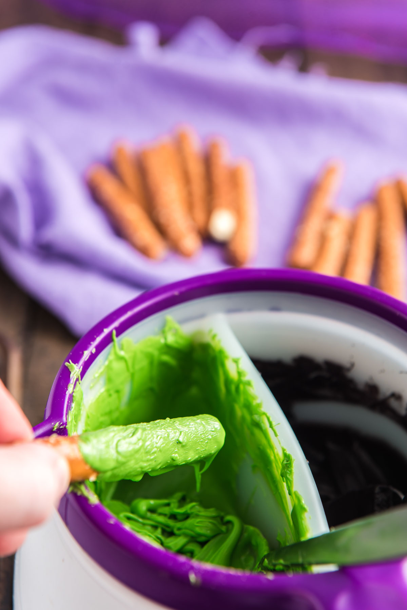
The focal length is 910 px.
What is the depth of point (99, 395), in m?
0.310
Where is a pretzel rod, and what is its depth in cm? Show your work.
Position in the image: (139, 448)
Edges: (35, 442), (224, 437)
Size in the image = sqrt((224 - 35)**2 + (442 - 437)**2) = 189 px
Physical size ~ 6.0 cm
Distance = focal length * physical size / size in the image = 910 * 6.0 / 189 = 28.9 cm
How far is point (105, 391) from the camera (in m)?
0.314
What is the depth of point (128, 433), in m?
0.285
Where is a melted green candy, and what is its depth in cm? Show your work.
Position in the image: (174, 492)
Edges: (128, 338), (256, 565)
Size in the image = sqrt((256 - 128)**2 + (565 - 338)**2) = 261 px
Physical size ~ 9.3 cm
Distance = focal length * physical size / size in the image = 910 * 9.3 / 261 = 32.4 cm
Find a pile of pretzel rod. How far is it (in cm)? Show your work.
Position in the image: (179, 196)
Edges: (86, 174), (254, 216)
Size in the image = sqrt((254 - 86)**2 + (216 - 174)**2) = 173 px
Physical size ~ 9.3 cm
Distance = focal length * physical size / size in the image = 910 * 9.3 / 173 = 48.9 cm
